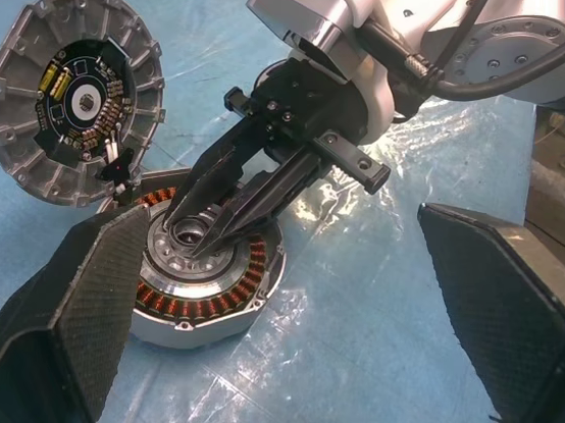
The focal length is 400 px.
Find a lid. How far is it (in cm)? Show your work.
Pixel: (72, 98)
Edge pixels: (23, 187), (126, 4)
Apparent size = √((126 − 23)² + (187 − 4)²) = 210 px
Actual size ≈ 8.8 cm
Distance = focal length × actual size / apparent size = 400 × 8.8 / 210 = 16.8 cm
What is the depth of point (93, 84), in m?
0.176
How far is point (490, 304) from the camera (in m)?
0.073
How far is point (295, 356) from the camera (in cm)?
20.0
